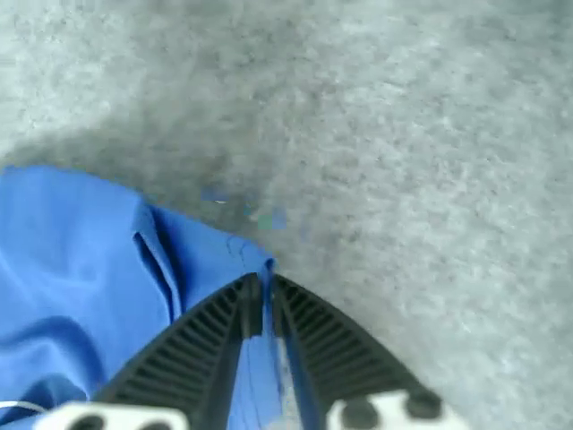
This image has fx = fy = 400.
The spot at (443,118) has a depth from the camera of 18.8 cm.
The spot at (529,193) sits 19.3 cm from the camera.
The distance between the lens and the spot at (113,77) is 19.4 cm.
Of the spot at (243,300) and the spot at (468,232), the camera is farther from the spot at (468,232).
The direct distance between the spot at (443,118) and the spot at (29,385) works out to 25.4 cm.
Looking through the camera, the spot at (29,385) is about 21.9 cm away.
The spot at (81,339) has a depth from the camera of 21.2 cm.
